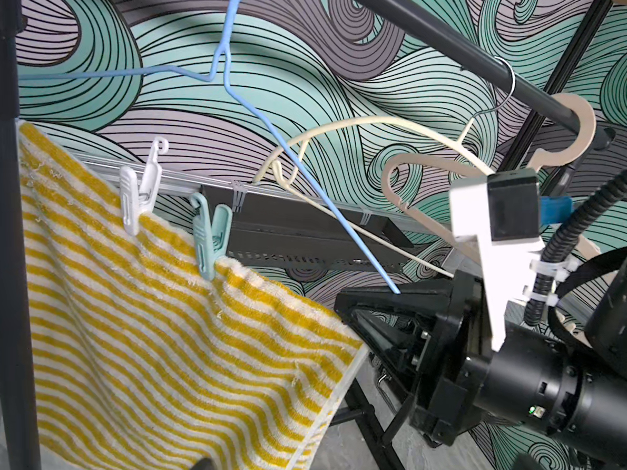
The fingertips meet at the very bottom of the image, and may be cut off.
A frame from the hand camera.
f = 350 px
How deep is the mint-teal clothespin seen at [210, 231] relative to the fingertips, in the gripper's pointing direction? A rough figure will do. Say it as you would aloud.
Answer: Eighteen centimetres.
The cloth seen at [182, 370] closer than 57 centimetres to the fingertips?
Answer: Yes.
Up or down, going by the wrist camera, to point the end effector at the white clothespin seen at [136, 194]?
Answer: Up.
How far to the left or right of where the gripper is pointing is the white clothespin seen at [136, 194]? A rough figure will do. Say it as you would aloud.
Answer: Left seventeen centimetres.
